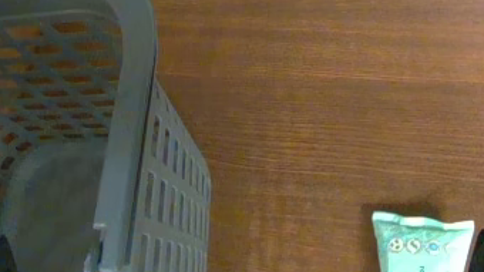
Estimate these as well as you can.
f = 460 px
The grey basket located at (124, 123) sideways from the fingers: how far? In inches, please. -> 2.2 inches left, more or less.
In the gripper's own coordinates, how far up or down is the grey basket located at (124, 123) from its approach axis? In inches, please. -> Move 1.3 inches down.
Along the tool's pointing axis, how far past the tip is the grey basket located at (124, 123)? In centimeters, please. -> About 11.6 centimeters along the axis.
